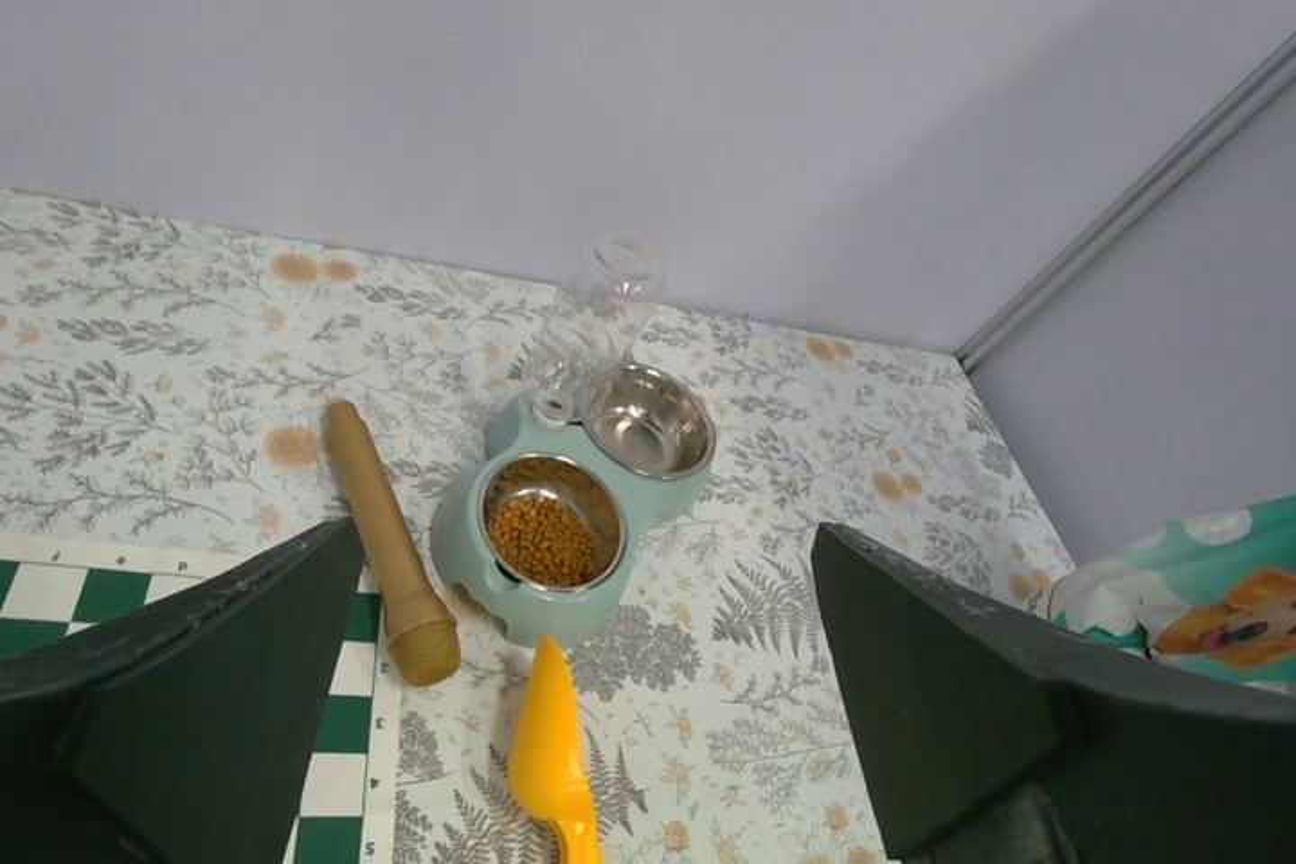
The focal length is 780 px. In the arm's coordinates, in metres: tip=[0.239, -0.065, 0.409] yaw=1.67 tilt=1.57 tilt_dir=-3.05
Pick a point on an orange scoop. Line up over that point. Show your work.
Orange scoop: at (549, 783)
Where the gripper would land: below the image
Gap right in the image ≈ 0.113 m
Gap up in the image ≈ 0.059 m
Image right, in the arm's axes = (cos(yaw), sin(yaw)) = (cos(1.67), sin(1.67)) = (-0.099, 0.995)
Image up, in the arm's axes = (-sin(yaw), cos(yaw)) = (-0.995, -0.099)
Move = gap right × image right + gap up × image up = 0.113 × (-0.099, 0.995) + 0.059 × (-0.995, -0.099) = (-0.070, 0.107) m
Goal = tip + move = (0.239, -0.065) + (-0.070, 0.107) = (0.169, 0.042) m
Distance to move = √((-0.070)² + 0.107²) = 0.128 m
Lined up before the move (within 0.02 m)? 0.128 ≥ 0.02, so no
